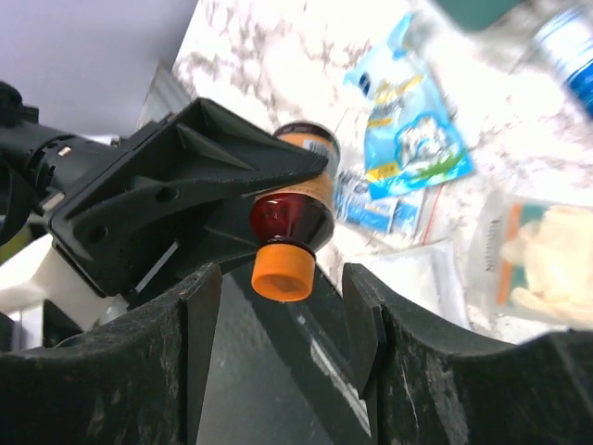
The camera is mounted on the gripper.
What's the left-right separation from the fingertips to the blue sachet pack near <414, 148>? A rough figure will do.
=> right by 11 centimeters
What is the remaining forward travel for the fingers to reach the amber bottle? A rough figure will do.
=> 3 centimeters
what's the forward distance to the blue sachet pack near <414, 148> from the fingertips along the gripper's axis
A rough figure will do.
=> 17 centimeters
